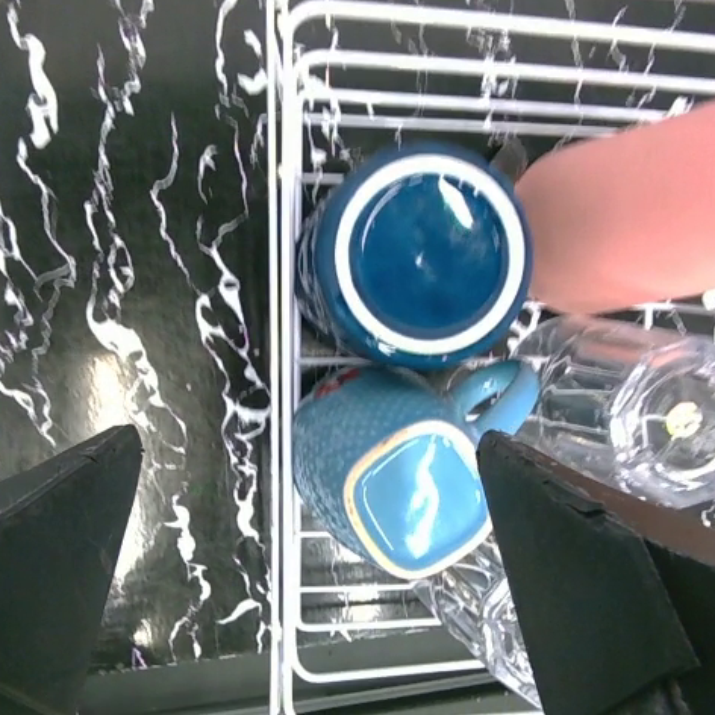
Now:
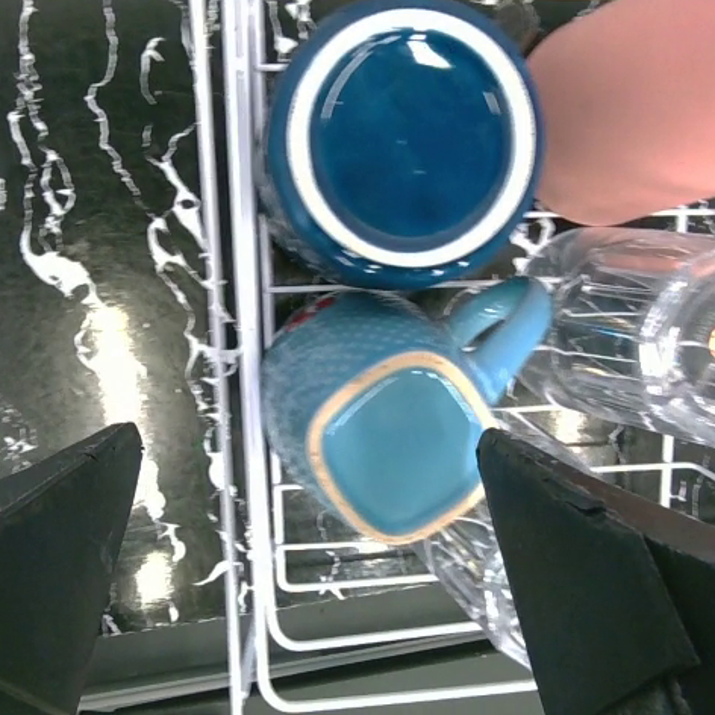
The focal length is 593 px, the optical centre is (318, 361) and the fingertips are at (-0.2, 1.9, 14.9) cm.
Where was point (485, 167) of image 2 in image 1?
[487, 276]
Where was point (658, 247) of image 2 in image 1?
[627, 338]
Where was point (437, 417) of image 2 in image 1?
[448, 474]
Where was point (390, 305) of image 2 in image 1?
[406, 379]
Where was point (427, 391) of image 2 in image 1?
[441, 453]
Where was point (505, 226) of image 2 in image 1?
[501, 322]
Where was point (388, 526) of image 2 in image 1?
[408, 563]
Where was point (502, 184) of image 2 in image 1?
[499, 290]
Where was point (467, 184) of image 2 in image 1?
[472, 288]
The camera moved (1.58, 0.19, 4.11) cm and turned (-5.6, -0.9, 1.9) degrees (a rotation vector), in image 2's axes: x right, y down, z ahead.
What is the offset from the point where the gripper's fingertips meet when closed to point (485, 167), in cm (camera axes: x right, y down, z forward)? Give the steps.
In image 1: (487, 276)
Lens distortion: small
Without the rotation = (487, 276) rotated by (5.6, 0.9, -1.9) degrees = (497, 209)
Disparity in y = 209 − 167 = 42 px
Pixels from centre = 209 − 361 = -152 px
Depth = (focal length × move down − pixels from centre × move ahead) ÷ disparity = (593 × 0.19 − (-152) × 4.11) ÷ 42 = (112.67 − (-624.72)) ÷ 42 = 737.39 ÷ 42 = 17.6 cm
Right of the camera = (x − centre x) × depth ÷ focal length = (485 − 318) × 17.6 ÷ 593 = 5.0 cm
Down from the camera = (y − centre y) × depth ÷ focal length = (167 − 361) × 17.6 ÷ 593 = -5.8 cm
From the fingertips = (right, down, depth) − fingertips = (5.0, -5.8, 17.6) − (-0.2, 1.9, 14.9) = (5.2, -7.7, 2.7) cm
Between the fingers? no
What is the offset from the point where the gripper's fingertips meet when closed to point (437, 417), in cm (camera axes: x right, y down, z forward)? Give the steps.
In image 1: (448, 474)
Lens distortion: small
Without the rotation = (448, 474) rotated by (5.6, 0.9, -1.9) degrees = (459, 411)
Disparity in x = 459 − 437 = 22 px
Pixels from centre = 459 − 318 = 141 px
Depth = (focal length × move right − pixels from centre × move ahead) ÷ disparity = (593 × 1.58 − 141 × 4.11) ÷ 22 = (936.94 − 579.51) ÷ 22 = 357.43 ÷ 22 = 16.2 cm
Right of the camera = (x − centre x) × depth ÷ focal length = (437 − 318) × 16.2 ÷ 593 = 3.3 cm
Down from the camera = (y − centre y) × depth ÷ focal length = (417 − 361) × 16.2 ÷ 593 = 1.5 cm
From the fingertips = (right, down, depth) − fingertips = (3.3, 1.5, 16.2) − (-0.2, 1.9, 14.9) = (3.5, -0.4, 1.3) cm
Between the fingers? maybe
